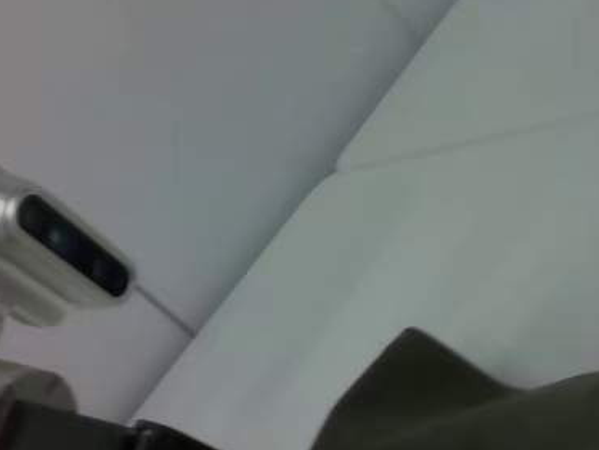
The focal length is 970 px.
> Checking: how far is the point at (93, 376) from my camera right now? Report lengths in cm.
86.3
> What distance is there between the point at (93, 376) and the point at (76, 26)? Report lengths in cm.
30.6
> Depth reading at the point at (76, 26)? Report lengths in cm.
86.6
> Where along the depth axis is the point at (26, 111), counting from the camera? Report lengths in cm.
84.6
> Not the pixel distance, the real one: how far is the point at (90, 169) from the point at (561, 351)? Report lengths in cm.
52.3
